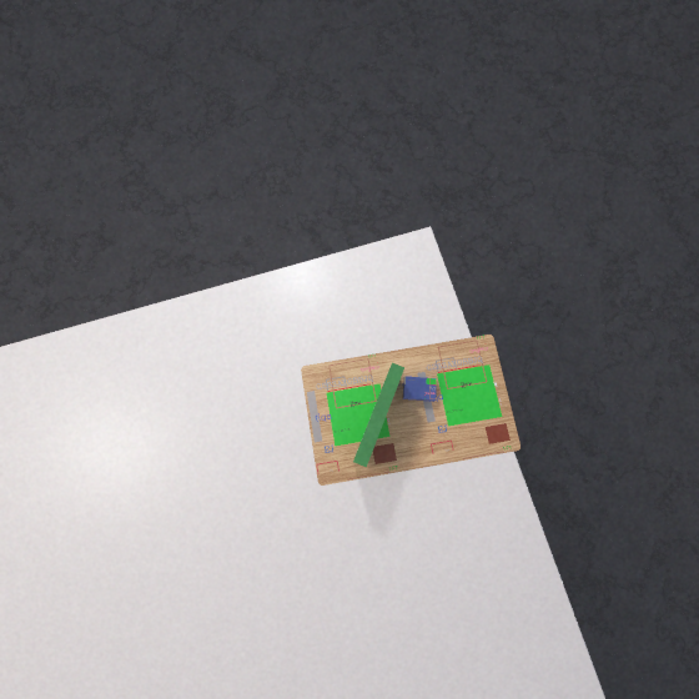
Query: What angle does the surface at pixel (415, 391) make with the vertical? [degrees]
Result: 89 degrees
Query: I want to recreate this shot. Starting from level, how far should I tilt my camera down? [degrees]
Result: 77 degrees
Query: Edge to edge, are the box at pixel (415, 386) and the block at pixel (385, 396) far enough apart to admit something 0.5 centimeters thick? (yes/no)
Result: yes
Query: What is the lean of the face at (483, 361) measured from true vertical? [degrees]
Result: 90 degrees
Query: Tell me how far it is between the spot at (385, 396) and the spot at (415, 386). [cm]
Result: 10.9 centimeters
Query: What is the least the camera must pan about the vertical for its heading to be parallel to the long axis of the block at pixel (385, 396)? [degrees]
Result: 23 degrees
